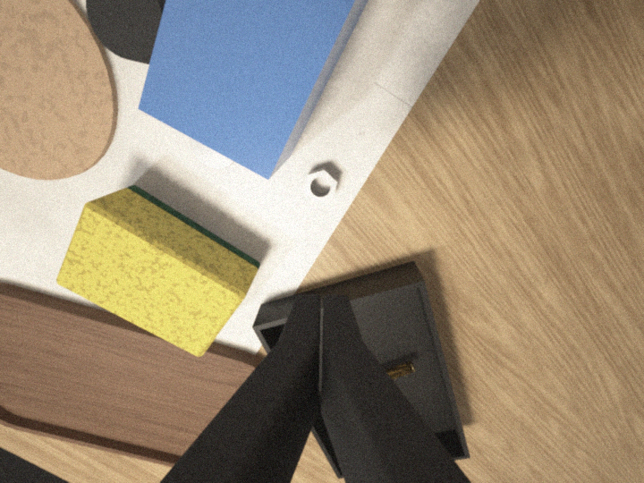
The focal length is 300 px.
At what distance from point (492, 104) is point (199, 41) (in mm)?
133

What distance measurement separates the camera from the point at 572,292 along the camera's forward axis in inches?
7.33

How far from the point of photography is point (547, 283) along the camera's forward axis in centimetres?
18.5

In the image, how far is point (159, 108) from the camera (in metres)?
0.099

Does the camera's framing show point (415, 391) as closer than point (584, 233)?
No

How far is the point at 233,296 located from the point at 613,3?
8.55 inches

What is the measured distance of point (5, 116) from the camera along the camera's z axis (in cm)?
15.3

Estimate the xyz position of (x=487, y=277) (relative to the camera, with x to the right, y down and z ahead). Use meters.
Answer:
(0.103, 0.023, 0.185)

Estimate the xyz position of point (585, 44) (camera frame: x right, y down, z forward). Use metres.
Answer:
(0.119, -0.089, 0.134)

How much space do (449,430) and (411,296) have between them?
136mm

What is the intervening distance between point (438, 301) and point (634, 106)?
0.138 meters

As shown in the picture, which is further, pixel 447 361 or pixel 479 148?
pixel 447 361

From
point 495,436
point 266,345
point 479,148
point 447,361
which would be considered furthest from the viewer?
point 495,436

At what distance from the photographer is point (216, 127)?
10.0 centimetres

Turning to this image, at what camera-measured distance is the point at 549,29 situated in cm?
13.2

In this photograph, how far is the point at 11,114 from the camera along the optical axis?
153mm

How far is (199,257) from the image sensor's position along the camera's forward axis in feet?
0.507

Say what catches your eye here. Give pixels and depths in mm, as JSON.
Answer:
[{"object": "sponge", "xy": [156, 268], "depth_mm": 149}, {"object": "block", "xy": [245, 72], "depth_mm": 93}, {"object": "cap", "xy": [126, 26], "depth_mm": 124}, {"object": "coaster", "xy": [53, 90], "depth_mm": 147}, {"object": "tray", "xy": [107, 378], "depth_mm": 233}, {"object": "nut", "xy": [316, 194], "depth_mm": 162}]
